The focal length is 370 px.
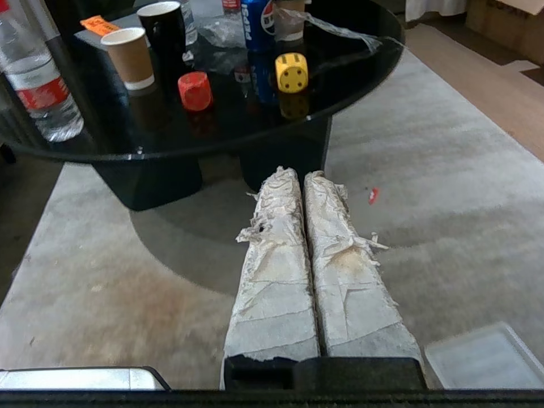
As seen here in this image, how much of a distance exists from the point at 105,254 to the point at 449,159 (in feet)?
3.472

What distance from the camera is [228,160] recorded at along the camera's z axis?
48.36 inches

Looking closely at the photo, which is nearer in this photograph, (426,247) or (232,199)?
(426,247)

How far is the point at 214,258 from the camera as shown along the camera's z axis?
94.4 centimetres

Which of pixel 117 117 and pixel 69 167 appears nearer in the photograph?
pixel 117 117

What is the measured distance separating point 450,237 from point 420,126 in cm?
51.3

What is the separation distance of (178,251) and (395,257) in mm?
560

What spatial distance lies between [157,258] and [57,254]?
0.994 feet

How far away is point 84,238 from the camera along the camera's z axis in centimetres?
104.6

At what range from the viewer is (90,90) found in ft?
2.433

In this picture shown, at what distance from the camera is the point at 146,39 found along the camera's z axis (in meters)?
0.736

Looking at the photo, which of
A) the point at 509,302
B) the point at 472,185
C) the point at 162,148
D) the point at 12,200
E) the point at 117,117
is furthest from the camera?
the point at 12,200

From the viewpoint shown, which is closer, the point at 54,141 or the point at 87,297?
the point at 54,141

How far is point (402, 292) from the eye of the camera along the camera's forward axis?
81.9cm

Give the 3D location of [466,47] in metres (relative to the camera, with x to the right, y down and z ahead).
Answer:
(0.900, -0.724, 1.687)

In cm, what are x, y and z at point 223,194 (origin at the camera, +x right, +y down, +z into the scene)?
(-15.2, -3.0, 112.2)

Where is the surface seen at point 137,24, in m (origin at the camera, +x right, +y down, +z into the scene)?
(-0.384, -0.511, 1.024)

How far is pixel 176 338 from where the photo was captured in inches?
31.25

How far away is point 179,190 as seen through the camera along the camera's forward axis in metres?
1.100

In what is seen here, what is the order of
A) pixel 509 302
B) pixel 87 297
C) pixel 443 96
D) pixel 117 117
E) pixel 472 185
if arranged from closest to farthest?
pixel 117 117, pixel 509 302, pixel 87 297, pixel 472 185, pixel 443 96

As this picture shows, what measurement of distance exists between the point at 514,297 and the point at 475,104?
0.835 m

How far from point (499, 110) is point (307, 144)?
0.887 meters

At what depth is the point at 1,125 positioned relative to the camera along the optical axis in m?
0.669
